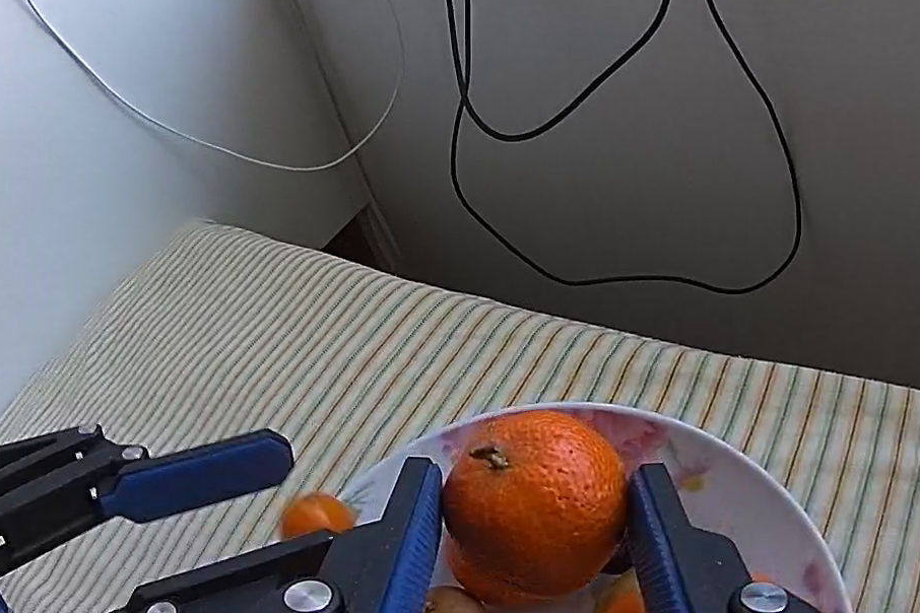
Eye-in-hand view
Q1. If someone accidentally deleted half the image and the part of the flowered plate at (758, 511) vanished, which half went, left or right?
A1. right

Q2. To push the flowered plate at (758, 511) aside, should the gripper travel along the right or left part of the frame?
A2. right

